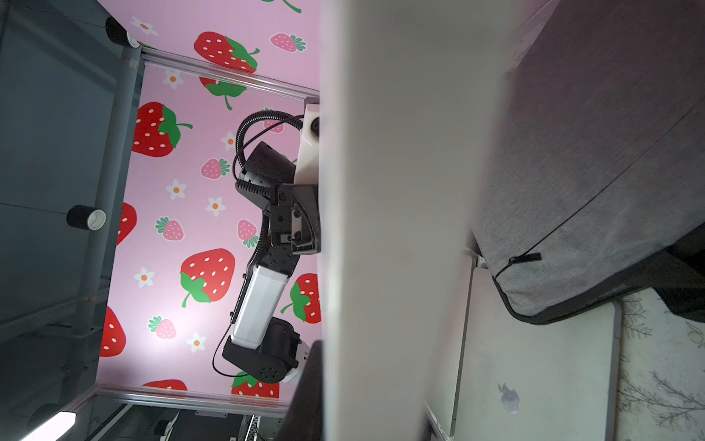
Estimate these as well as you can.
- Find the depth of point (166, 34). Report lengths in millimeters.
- Close to 696 mm.
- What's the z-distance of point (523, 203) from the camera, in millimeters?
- About 317 mm from the camera.
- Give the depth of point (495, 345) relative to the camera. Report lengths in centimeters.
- Maybe 37.9 cm.
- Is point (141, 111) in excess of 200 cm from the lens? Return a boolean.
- false
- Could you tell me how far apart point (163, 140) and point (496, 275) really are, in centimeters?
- Somewhere around 100.0 cm.
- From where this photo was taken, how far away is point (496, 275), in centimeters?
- Roughly 33.1 cm from the viewpoint.
